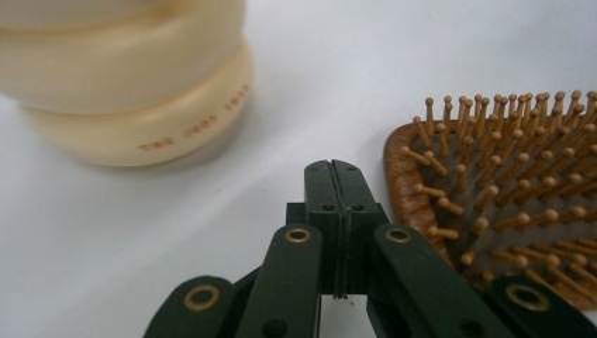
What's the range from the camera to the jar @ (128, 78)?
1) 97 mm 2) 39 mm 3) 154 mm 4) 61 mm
1

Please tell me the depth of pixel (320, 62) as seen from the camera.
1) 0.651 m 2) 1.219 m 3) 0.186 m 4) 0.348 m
3

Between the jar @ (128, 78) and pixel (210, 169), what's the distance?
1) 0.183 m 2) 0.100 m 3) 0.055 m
3

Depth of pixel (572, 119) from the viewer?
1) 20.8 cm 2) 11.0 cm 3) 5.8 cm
2

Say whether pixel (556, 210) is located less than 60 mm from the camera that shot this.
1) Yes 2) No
2

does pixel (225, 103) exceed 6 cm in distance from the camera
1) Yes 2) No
1

